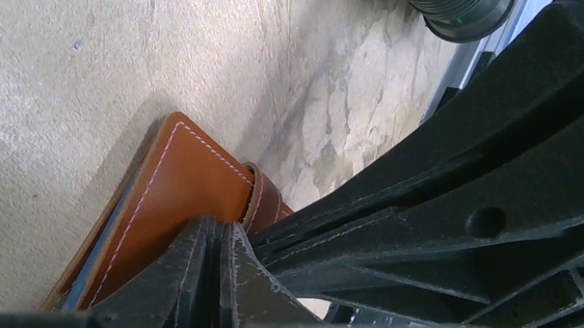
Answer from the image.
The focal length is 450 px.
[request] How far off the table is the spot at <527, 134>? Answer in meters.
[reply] approx. 0.097 m
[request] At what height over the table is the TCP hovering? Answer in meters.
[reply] approx. 0.020 m
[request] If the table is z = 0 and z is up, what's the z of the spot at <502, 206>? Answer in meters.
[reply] approx. 0.097 m
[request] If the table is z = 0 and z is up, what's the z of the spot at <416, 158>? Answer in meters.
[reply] approx. 0.072 m
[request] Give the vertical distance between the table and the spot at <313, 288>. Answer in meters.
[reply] approx. 0.046 m
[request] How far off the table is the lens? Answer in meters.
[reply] approx. 0.114 m
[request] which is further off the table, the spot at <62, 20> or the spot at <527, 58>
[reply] the spot at <527, 58>
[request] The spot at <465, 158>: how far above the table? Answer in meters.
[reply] approx. 0.085 m
